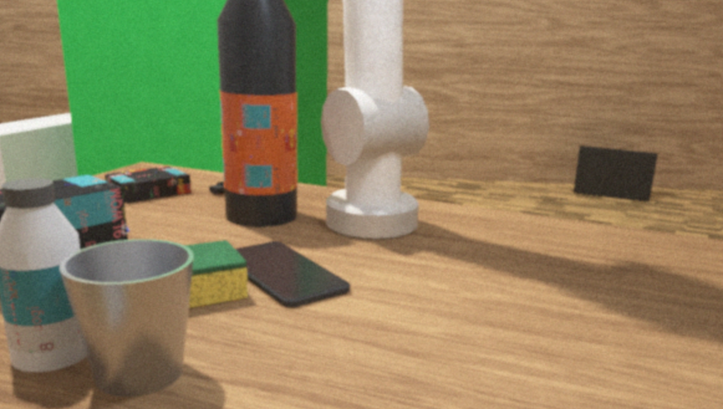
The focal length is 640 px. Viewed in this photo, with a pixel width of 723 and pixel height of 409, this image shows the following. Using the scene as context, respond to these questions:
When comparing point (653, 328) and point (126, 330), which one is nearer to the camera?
point (126, 330)

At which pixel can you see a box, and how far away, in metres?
[151,183], 0.866 metres

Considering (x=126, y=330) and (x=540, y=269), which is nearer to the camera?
(x=126, y=330)

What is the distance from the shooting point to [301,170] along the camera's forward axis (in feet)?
6.972

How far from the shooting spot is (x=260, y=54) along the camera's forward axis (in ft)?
2.354

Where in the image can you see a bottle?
(35, 277)

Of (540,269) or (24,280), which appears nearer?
(24,280)

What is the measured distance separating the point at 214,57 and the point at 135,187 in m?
0.907

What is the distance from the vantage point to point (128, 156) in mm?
1871

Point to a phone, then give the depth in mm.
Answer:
[290,275], 612 mm

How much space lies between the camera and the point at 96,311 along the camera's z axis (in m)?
0.402

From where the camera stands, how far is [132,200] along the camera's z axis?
854 millimetres

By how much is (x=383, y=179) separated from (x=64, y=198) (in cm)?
32.9

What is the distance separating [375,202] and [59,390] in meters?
0.401

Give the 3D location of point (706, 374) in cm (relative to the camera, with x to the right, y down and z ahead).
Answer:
(26.1, 12.9, 46.4)

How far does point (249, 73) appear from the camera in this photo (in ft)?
2.371

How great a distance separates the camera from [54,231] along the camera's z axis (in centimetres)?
44.4

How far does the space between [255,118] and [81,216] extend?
219 mm

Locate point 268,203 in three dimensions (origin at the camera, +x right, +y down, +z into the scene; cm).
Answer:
(-10.9, -0.1, 76.7)

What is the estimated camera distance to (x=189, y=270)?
1.413 ft
